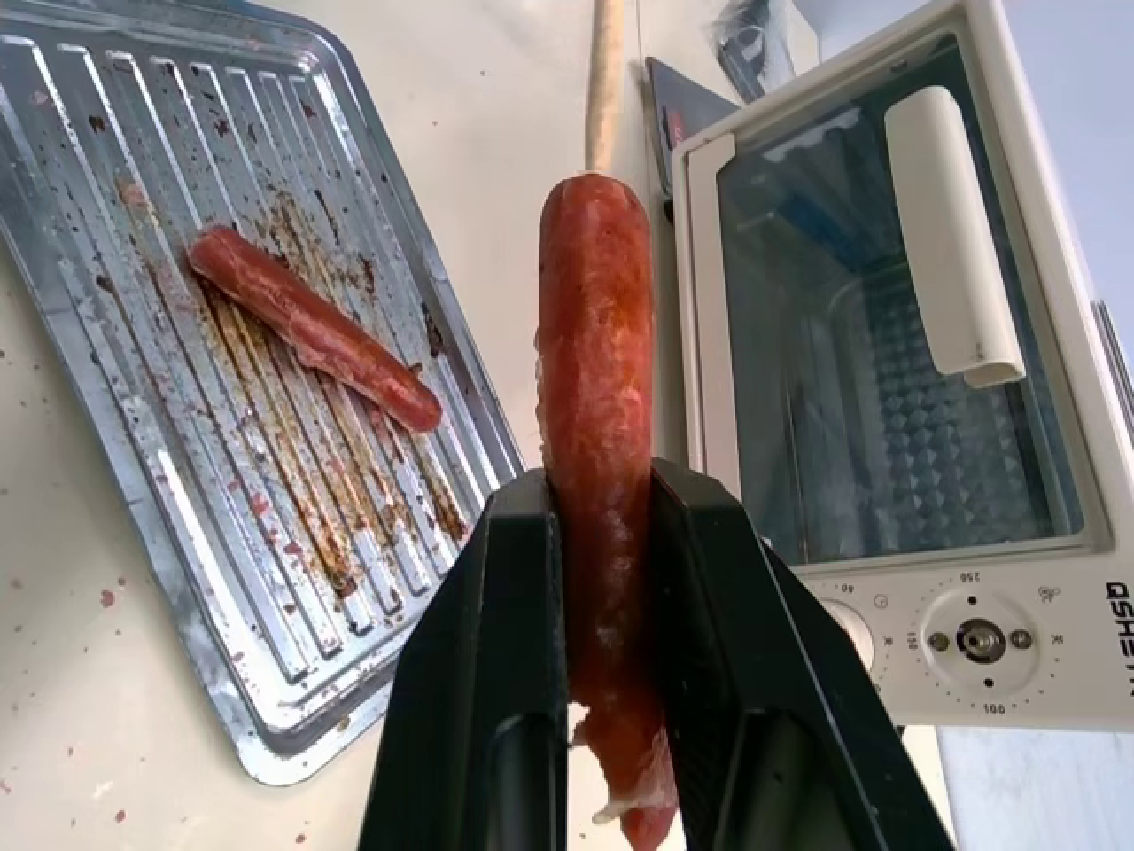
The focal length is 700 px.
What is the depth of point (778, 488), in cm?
31.9
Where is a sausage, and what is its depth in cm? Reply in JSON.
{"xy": [592, 355], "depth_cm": 8.8}
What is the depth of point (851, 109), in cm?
35.9
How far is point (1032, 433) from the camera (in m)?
0.262
